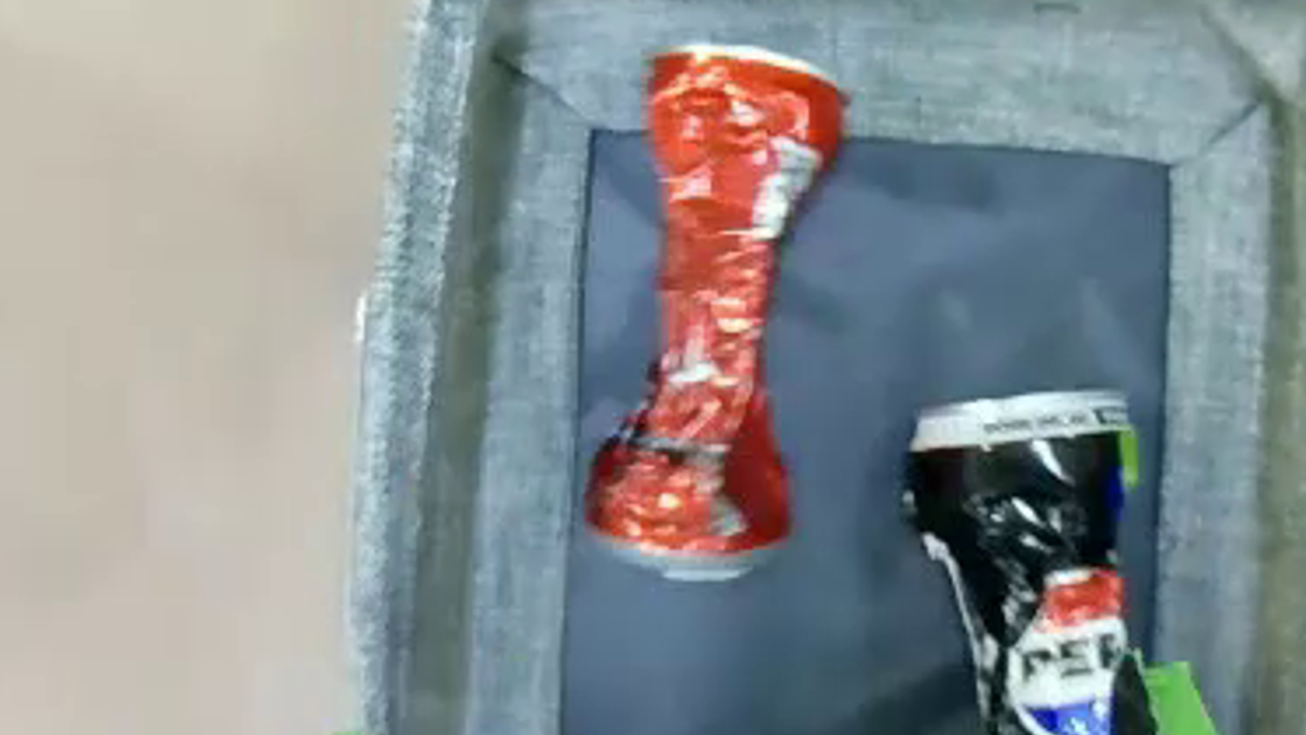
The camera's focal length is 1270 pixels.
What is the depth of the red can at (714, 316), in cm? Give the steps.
Actual span: about 12.3 cm
Opposite edges: (679, 574), (750, 51)
Span in the image = sqrt((750 - 679)^2 + (574 - 51)^2) = 528 px
Distance from the camera = focal length * actual span / span in the image = 1270 * 12.3 / 528 = 29.6 cm
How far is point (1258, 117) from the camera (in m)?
0.315
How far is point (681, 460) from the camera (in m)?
0.288
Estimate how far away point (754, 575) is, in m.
0.333
